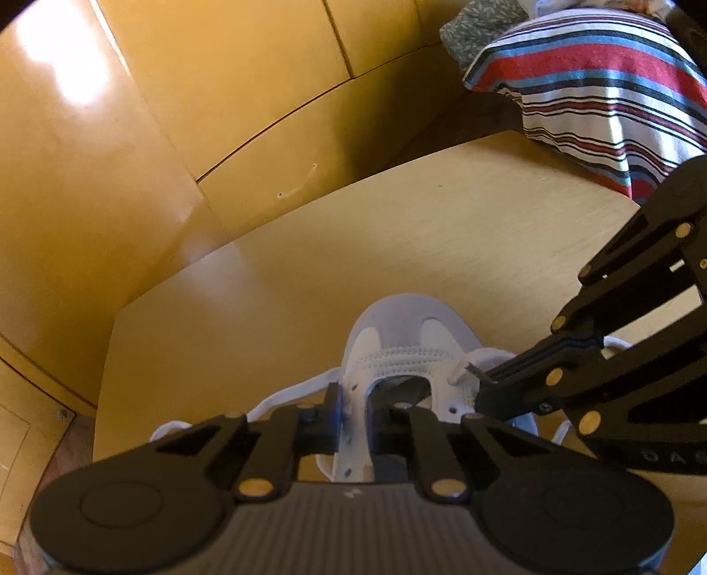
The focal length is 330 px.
- Measure the straight-line distance from point (310, 279) to point (548, 461). In millimetres, please. Leave out the unit.
= 273
- How far is point (310, 298) from me, looking through this camera? In millimetres, please. Leave out the unit.
= 298
- I want the depth gap: how far behind point (462, 213) is point (311, 168)? In millimetres, please. Leave out the unit.
= 286
- For this image, determine the depth of point (104, 154). In millimetres, please. Leave out the unit.
= 301
- Can you tell how far point (310, 279) is from the camera? In millimetres, please. Leave out the unit.
= 315
- Camera distance of point (548, 461)? In millimetres, please. Leave out the unit.
= 65
